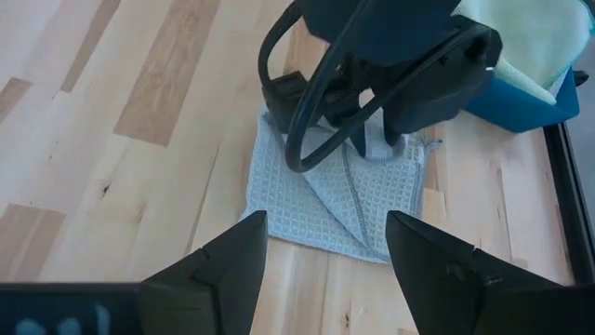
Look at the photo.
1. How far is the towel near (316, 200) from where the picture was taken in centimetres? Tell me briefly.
That's 29.5 centimetres.
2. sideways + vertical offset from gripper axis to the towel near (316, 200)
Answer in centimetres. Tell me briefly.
Shift 0.6 centimetres to the right and 7.7 centimetres down.
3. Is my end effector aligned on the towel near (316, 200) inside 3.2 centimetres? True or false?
False
